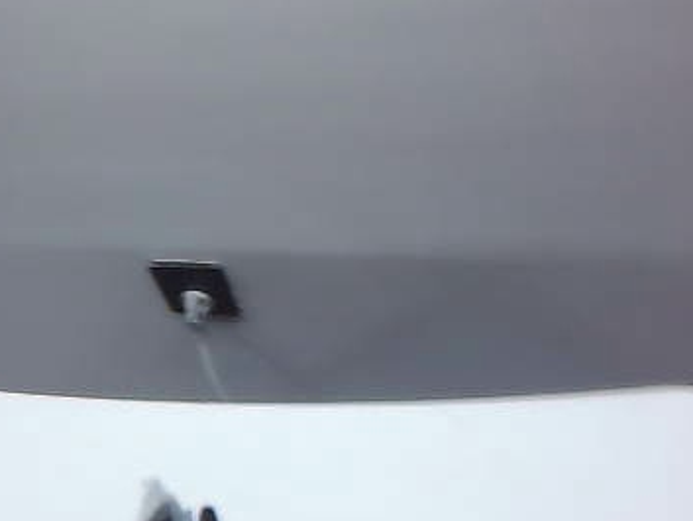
[request] depth of the point at (161, 191)
Roughly is fine.
[reply] 88 centimetres
[request] Tell me how far into the scene the point at (474, 313) sits, measured from the camera. Roughly is fine.
[reply] 92 centimetres
[request] the point at (287, 498) vs the point at (344, 193), which is further away
[reply] The point at (344, 193)
[request] How long would a straight line from the point at (287, 498) to the point at (161, 191) be? Roughly is fine.
[reply] 49 centimetres
